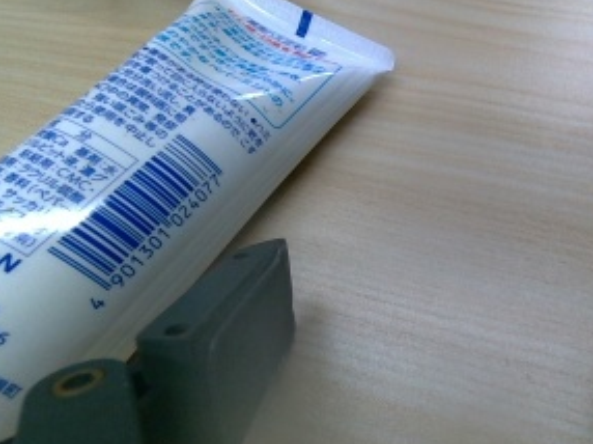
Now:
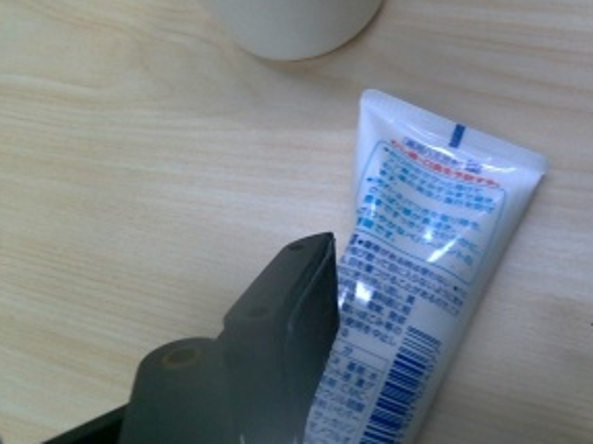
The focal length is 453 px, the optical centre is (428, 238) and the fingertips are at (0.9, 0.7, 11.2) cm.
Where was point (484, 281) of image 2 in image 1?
[302, 147]
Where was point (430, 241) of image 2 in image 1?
[236, 76]
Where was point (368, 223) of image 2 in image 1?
[163, 37]
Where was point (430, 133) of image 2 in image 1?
[276, 18]
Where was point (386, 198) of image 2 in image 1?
[197, 31]
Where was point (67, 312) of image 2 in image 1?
out of view
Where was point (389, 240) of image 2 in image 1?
[184, 58]
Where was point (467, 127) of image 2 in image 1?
[315, 15]
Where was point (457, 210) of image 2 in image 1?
[281, 68]
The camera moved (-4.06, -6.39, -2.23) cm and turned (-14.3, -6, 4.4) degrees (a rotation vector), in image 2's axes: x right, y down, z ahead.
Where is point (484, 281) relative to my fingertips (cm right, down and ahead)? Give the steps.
Same point in image 1: (302, 147)
Lens distortion: small
Without the rotation = (302, 147) rotated by (14.3, 6, -4.4) degrees = (332, 34)
Shift in y = 34 − 281 = -247 px
Pixels from centre = 34 − 238 = -204 px
Depth = (focal length × move down − pixels from centre × move ahead) / shift = (453 × (-6.39) − (-204) × (-2.23)) / (-247) = (-2894.67 − 454.92) / (-247) = -3349.59 / (-247) = 13.6 cm
Right of the camera = (x − centre x) × depth / focal length = (484 − 428) × 13.6 / 453 = 1.7 cm
Down from the camera = (y − centre y) × depth / focal length = (281 − 238) × 13.6 / 453 = 1.3 cm
From the fingertips = (right, down, depth) − fingertips = (1.7, 1.3, 13.6) − (0.9, 0.7, 11.2) = (0.8, 0.6, 2.4) cm
Between the fingers? no
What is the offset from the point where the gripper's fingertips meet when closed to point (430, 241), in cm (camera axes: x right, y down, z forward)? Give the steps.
Same point in image 1: (236, 76)
Lens distortion: small
Without the rotation = (236, 76) rotated by (14.3, 6, -4.4) degrees = (253, -41)
Shift in y = -41 − 241 = -282 px
Pixels from centre = -41 − 238 = -279 px
Depth = (focal length × move down − pixels from centre × move ahead) / shift = (453 × (-6.39) − (-279) × (-2.23)) / (-282) = (-2894.67 − 622.17) / (-282) = -3516.84 / (-282) = 12.5 cm
Right of the camera = (x − centre x) × depth / focal length = (430 − 428) × 12.5 / 453 = 0.1 cm
Down from the camera = (y − centre y) × depth / focal length = (241 − 238) × 12.5 / 453 = 0.1 cm
From the fingertips = (right, down, depth) − fingertips = (0.1, 0.1, 12.5) − (0.9, 0.7, 11.2) = (-0.8, -0.6, 1.3) cm
Between the fingers? maybe
